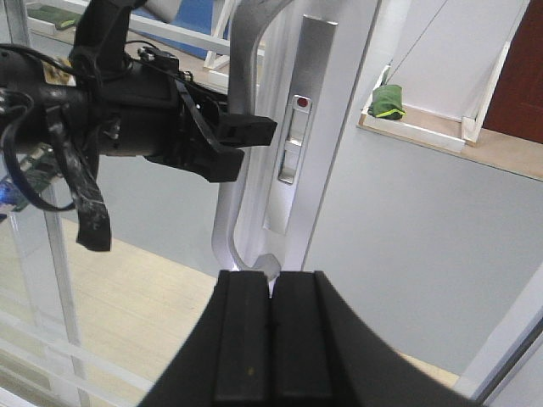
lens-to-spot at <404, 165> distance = 88 in
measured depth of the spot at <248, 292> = 4 in
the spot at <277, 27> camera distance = 14 in
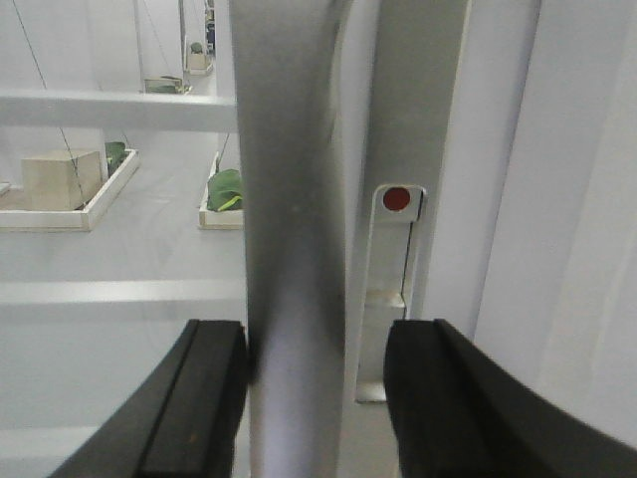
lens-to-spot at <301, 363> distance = 5 in
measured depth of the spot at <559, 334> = 8 in
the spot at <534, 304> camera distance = 7 in
